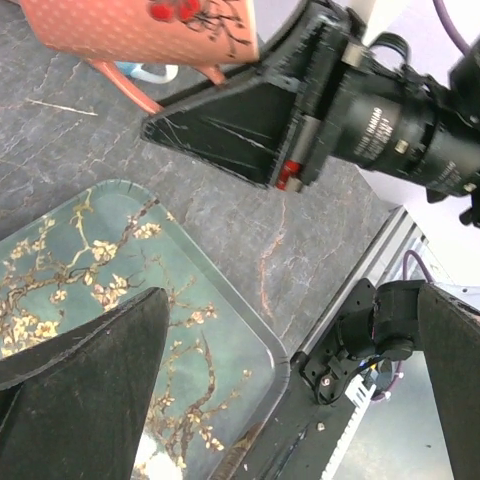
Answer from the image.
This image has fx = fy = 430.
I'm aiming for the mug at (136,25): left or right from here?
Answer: Pretty sure it's left.
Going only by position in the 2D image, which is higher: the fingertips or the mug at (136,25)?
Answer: In the 2D image, the mug at (136,25) appears higher than the fingertips.
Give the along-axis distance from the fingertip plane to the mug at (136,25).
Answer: About 11.2cm, forward only.
